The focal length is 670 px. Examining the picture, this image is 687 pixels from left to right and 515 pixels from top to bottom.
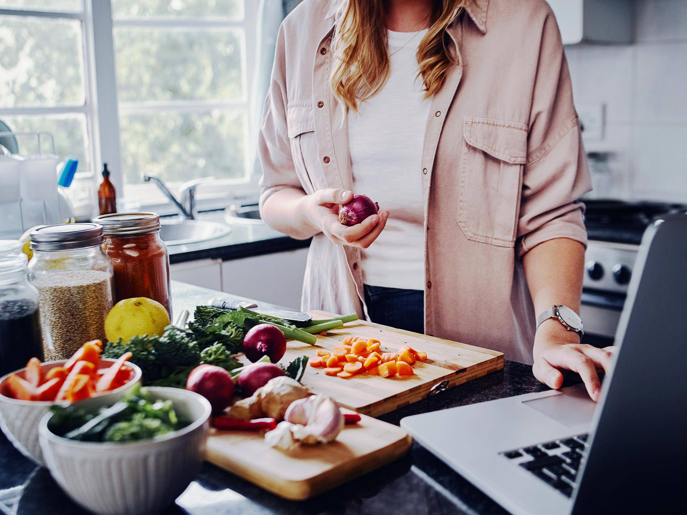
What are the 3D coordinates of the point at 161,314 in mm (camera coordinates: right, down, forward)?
(-281, 87, 1041)

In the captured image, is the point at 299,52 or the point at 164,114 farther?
the point at 164,114

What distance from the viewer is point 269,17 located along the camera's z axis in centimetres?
303

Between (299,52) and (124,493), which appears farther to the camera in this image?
(299,52)

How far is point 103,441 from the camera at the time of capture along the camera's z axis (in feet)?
2.01

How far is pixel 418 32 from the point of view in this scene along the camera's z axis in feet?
4.79

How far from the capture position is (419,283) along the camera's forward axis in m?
1.48

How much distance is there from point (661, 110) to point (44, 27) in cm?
251

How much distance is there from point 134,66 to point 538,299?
3.86 meters

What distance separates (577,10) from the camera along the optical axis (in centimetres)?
256

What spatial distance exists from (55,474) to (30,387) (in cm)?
16

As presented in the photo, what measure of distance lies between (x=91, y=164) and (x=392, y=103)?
185 cm

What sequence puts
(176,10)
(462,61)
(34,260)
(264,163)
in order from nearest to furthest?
1. (34,260)
2. (462,61)
3. (264,163)
4. (176,10)

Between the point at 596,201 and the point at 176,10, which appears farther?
the point at 176,10

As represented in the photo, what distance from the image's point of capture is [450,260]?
1458 millimetres

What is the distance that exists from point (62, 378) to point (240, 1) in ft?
9.55

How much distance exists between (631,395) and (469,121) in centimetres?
94

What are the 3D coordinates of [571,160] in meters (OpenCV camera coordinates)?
(0.45, -0.19, 1.32)

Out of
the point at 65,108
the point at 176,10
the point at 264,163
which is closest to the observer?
the point at 264,163

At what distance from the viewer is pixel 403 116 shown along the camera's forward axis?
4.75 ft

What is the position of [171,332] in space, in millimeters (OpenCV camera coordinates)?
(-238, 104, 936)

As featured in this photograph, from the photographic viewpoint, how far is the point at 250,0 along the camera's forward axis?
331 cm

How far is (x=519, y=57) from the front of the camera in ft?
4.40
